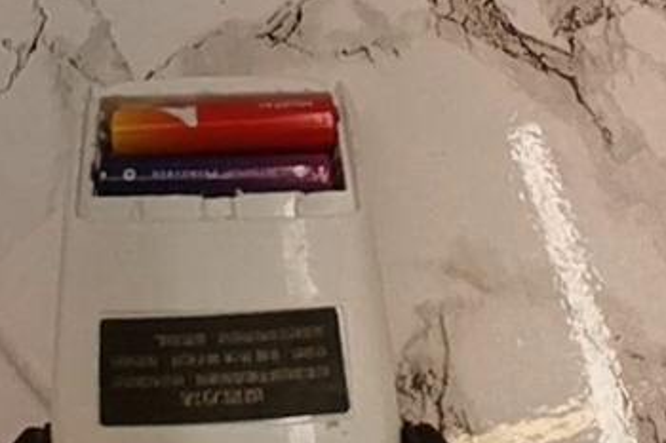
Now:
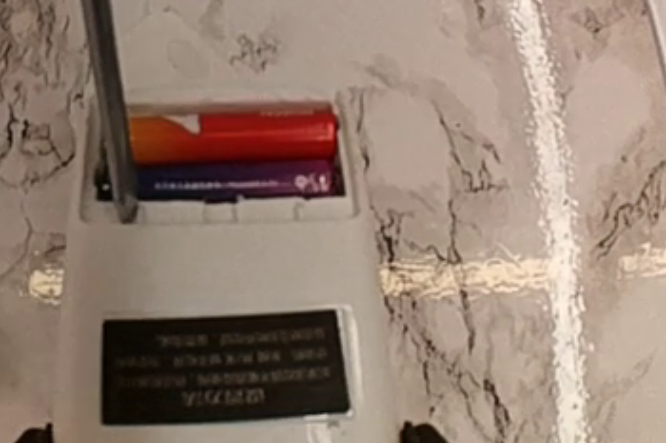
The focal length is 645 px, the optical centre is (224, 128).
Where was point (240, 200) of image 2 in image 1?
moved
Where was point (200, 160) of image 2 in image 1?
moved
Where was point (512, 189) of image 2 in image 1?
out of view
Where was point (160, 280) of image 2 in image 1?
moved
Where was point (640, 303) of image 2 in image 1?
out of view
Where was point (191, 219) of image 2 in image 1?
moved
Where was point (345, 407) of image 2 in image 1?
on the gripper
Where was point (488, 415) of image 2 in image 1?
out of view
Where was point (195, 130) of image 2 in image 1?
moved
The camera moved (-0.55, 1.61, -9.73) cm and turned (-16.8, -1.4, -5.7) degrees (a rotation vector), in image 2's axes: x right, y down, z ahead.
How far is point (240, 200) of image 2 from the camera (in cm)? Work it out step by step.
Match in image 1: it moved, so can't triangulate
Depth by eye ≈ 11.2 cm
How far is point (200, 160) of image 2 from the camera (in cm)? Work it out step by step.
Match in image 1: it moved, so can't triangulate
Depth by eye ≈ 12.1 cm
